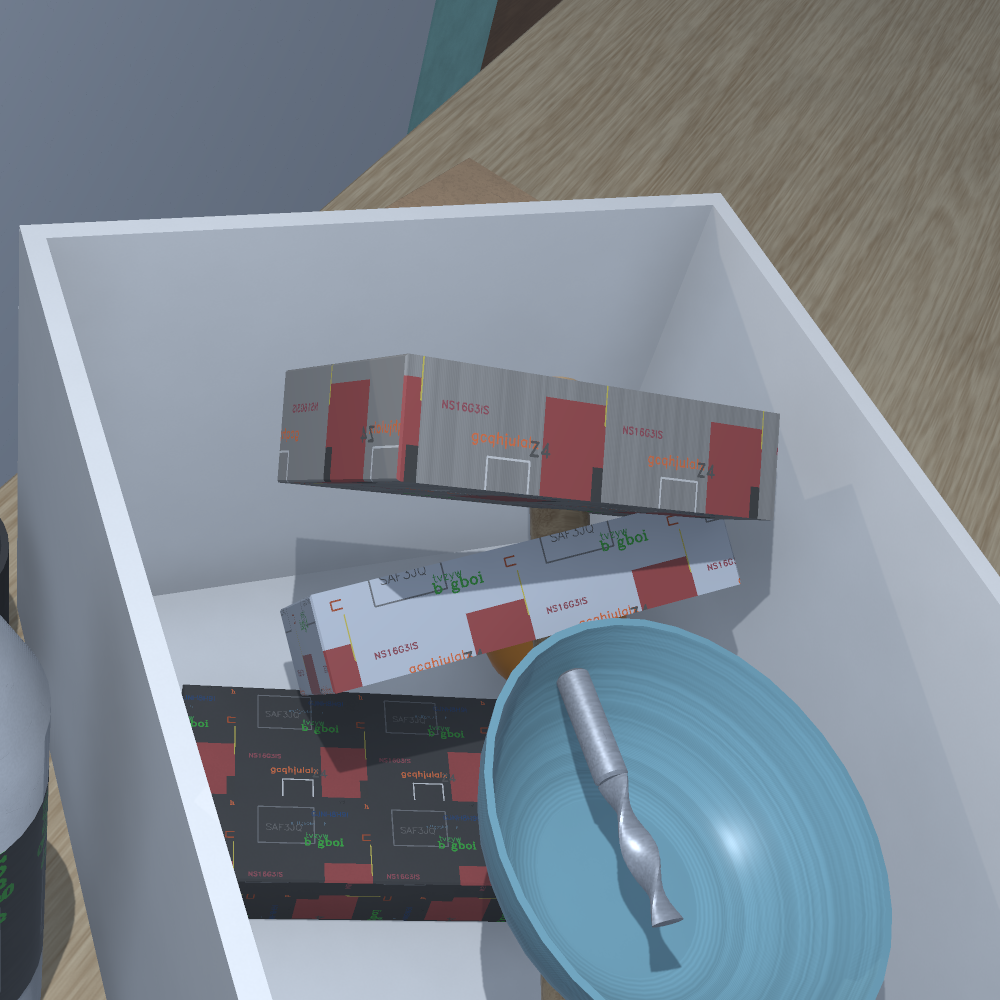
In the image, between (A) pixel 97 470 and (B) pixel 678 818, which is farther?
(B) pixel 678 818

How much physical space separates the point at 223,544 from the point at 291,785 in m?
0.134

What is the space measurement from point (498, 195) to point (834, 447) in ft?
1.352

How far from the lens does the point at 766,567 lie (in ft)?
2.188

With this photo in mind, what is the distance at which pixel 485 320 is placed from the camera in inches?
26.46

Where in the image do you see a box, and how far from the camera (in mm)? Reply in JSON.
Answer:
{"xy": [523, 440], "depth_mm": 525}

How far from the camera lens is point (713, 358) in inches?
26.98

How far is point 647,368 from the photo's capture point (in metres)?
0.739

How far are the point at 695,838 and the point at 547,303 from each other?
0.241 meters

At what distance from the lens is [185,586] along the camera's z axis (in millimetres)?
733

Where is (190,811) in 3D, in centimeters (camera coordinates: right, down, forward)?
(-8.3, 8.3, 41.0)

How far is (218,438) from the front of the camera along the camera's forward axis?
666mm

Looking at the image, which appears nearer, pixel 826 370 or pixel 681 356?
pixel 826 370

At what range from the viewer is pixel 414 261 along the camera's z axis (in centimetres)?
63.1

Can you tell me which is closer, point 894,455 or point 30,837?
point 30,837

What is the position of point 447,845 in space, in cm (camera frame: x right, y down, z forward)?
(-2.2, 14.3, 63.6)

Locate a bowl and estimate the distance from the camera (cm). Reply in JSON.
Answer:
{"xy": [713, 818], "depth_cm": 59.2}

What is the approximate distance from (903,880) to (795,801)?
0.062 meters

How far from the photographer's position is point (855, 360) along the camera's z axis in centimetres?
99.1
